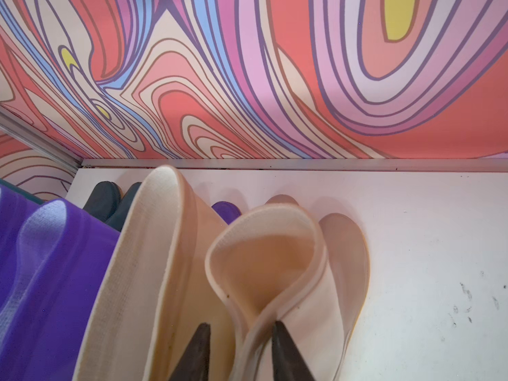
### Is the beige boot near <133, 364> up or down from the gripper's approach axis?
down

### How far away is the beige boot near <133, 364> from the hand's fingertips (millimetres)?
roughly 77mm

